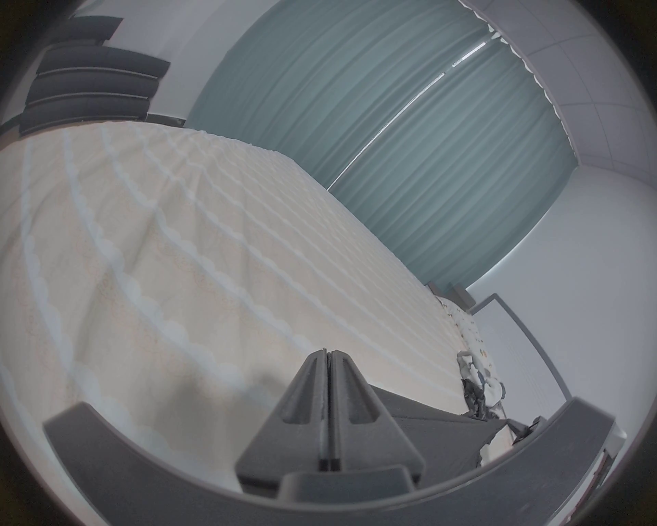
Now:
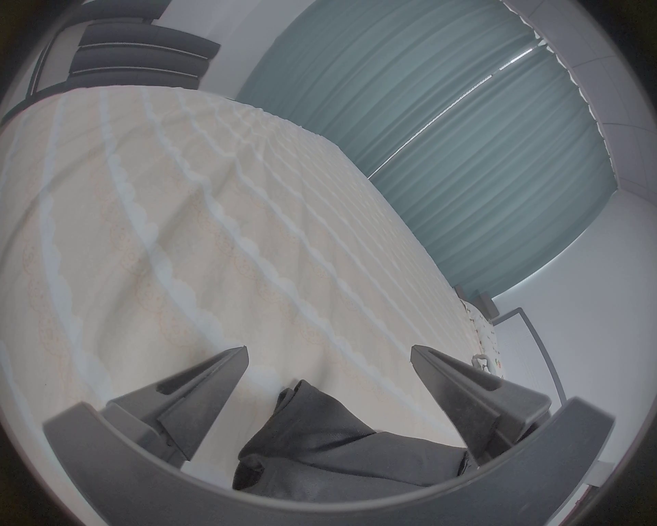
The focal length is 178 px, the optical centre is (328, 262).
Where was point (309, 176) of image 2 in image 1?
[255, 205]
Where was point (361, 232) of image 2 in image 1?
[321, 260]
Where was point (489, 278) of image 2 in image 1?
[460, 270]
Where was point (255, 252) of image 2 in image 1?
[184, 339]
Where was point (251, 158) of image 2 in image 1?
[180, 199]
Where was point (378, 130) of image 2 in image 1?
[334, 138]
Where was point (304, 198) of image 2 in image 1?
[247, 238]
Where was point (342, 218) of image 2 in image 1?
[296, 250]
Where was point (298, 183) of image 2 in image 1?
[239, 219]
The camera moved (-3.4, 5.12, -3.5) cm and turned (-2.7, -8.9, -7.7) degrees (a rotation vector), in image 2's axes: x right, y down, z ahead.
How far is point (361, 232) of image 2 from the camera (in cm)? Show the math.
Match in image 1: (321, 260)
Lens distortion: small
Without the rotation = (321, 260) rotated by (2.7, 8.9, 7.7) degrees = (350, 253)
Shift in y = 253 − 232 = 21 px
Pixels from centre = 253 − 262 = -9 px
Depth = (focal length × move down − pixels from centre × move ahead) ÷ shift = (178 × 5.12 − (-9) × (-3.5)) ÷ 21 = (911.36 − 31.5) ÷ 21 = 879.86 ÷ 21 = 41.9 cm
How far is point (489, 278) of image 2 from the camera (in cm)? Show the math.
Match in image 1: (460, 270)
Lens distortion: too large to triangulate
Depth ≈ 140.3 cm
